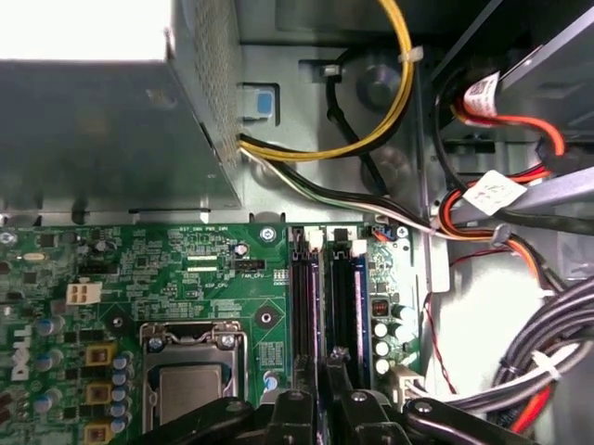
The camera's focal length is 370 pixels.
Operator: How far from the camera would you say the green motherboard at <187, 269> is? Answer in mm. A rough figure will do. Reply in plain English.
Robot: The range from the camera to the green motherboard at <187, 269> is 192 mm.
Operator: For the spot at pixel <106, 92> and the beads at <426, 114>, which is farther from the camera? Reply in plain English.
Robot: I can't find the beads in this picture.
